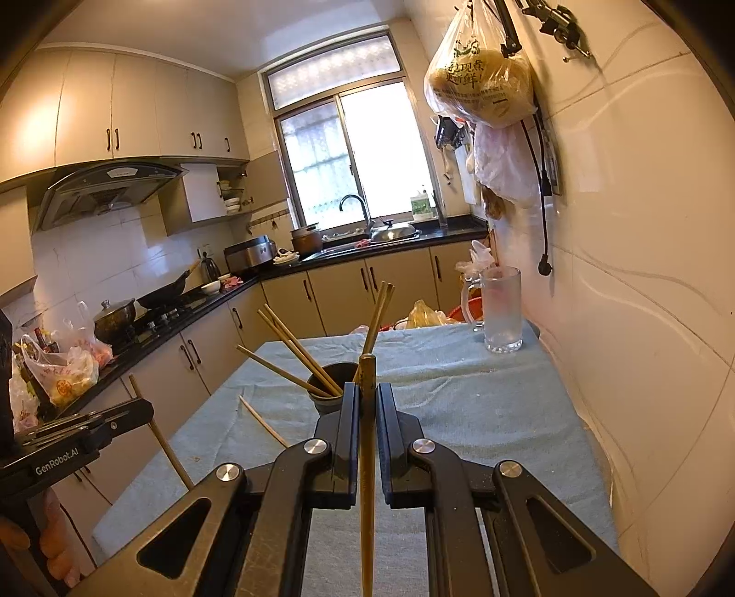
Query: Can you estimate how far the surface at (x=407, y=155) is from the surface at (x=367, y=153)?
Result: 1.0ft
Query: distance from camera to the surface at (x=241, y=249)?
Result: 5.6ft
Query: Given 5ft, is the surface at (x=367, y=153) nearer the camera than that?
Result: no
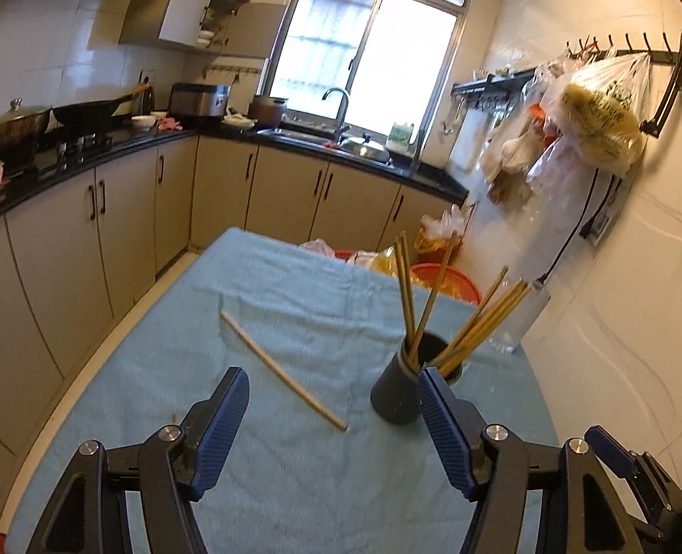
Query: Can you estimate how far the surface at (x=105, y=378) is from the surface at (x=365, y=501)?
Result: 1.1ft
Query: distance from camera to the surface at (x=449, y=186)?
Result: 5.1ft
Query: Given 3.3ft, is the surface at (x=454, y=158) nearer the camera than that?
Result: no
